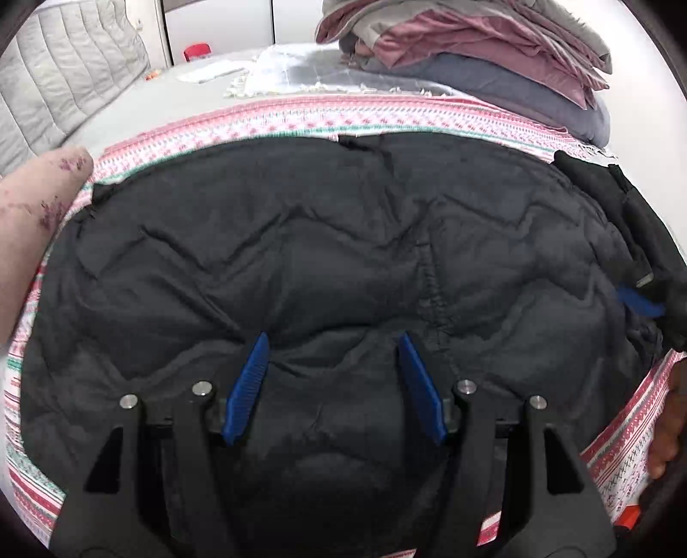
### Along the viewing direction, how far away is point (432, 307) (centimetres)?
About 16.1 cm.

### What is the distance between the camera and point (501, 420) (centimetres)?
About 6.0 cm.

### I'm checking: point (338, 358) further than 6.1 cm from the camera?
Yes.

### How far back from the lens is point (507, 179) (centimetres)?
About 22.2 cm.

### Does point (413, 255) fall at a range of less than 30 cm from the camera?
Yes.

